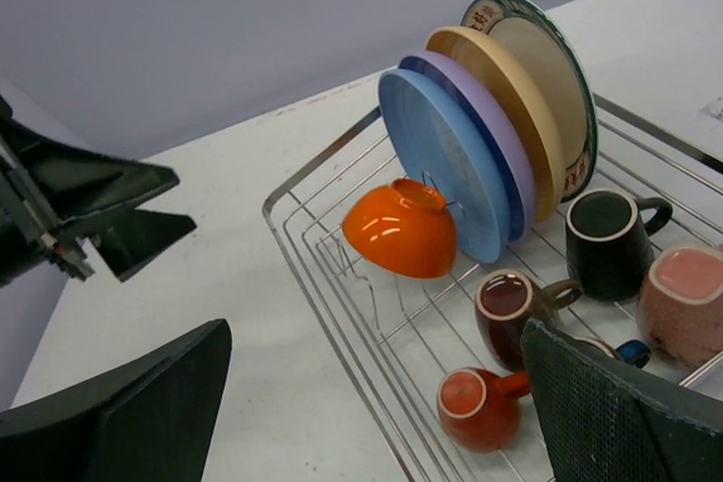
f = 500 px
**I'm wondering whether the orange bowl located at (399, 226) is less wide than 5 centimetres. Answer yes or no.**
no

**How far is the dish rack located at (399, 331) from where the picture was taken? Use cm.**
51.9 centimetres

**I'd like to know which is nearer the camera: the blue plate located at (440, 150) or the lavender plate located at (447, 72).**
the lavender plate

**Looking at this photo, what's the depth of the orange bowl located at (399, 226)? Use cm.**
43.9 centimetres

